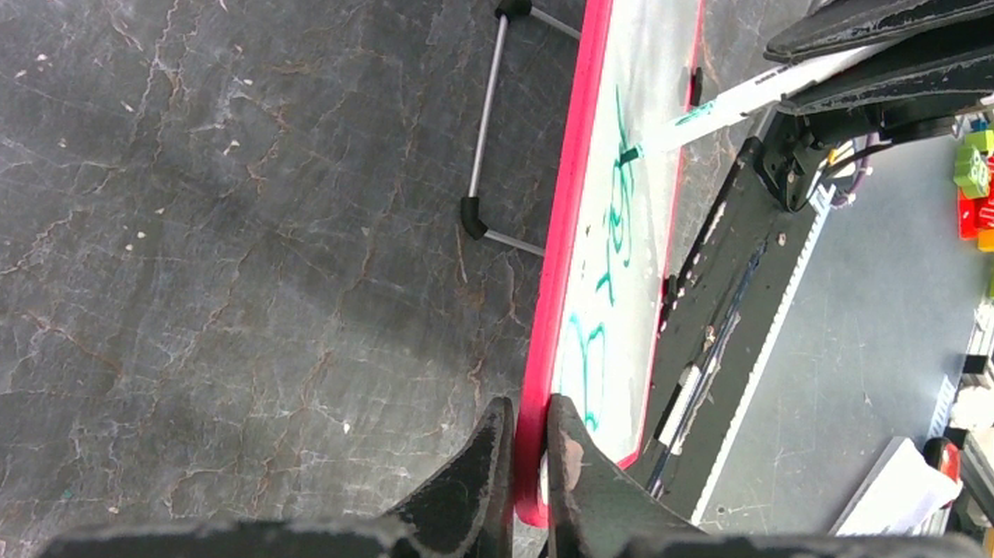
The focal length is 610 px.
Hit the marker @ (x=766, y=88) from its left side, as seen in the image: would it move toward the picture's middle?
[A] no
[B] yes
A

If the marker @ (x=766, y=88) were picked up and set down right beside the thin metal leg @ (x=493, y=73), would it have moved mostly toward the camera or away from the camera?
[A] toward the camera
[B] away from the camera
B

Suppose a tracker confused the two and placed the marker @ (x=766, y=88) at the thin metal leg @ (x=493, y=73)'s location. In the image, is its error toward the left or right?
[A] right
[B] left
B

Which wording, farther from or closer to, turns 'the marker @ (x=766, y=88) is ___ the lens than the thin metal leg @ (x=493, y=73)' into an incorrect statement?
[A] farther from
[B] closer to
A

